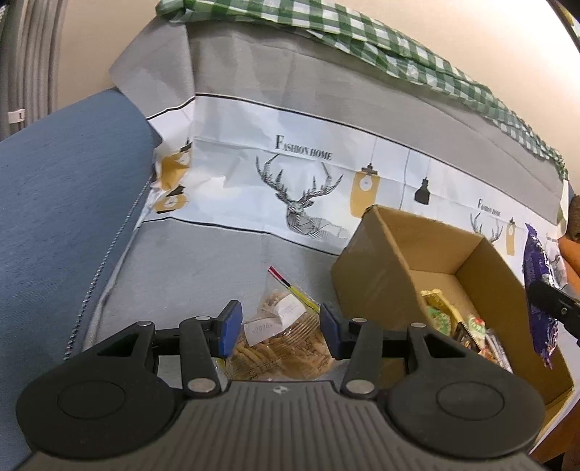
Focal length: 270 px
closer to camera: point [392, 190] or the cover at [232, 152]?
the cover at [232, 152]
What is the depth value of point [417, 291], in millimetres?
228 millimetres
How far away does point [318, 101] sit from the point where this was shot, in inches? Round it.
20 inches
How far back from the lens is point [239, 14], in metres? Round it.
0.36 metres
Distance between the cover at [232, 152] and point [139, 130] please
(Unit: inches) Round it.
8 inches
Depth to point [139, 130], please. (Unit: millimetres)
333 millimetres
